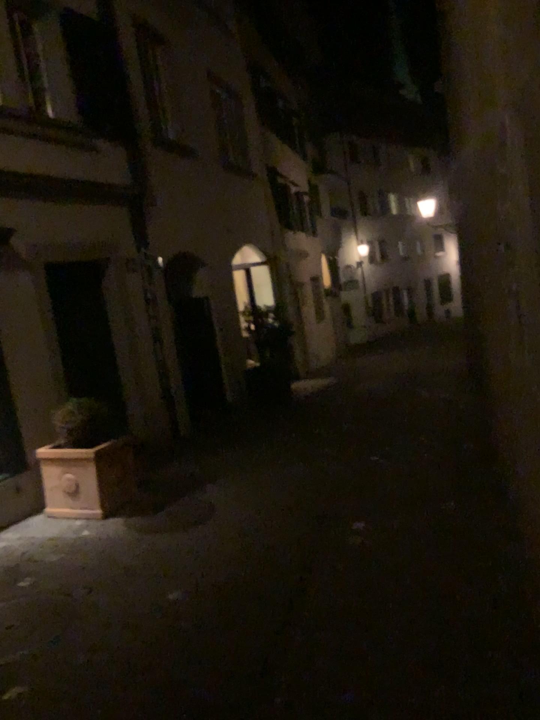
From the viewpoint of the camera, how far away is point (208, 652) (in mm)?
2777

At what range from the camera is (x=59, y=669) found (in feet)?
9.18

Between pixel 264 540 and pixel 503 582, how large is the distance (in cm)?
159

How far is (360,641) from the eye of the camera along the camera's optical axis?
2.71 meters

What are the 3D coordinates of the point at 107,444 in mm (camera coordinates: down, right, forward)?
(747, -1310, 4898)

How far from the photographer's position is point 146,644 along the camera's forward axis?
9.54 feet

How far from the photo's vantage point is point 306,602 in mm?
3137

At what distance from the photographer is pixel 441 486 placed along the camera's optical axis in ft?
14.9

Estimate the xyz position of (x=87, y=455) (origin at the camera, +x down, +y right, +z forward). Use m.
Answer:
(0.81, -1.43, 4.76)

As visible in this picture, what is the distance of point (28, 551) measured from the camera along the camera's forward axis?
4.28 meters

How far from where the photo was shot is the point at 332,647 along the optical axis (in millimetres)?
2707

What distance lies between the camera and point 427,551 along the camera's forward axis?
3488 mm

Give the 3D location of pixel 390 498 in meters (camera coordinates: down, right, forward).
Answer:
(1.08, 0.91, 4.49)

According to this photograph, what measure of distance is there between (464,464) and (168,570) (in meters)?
2.57
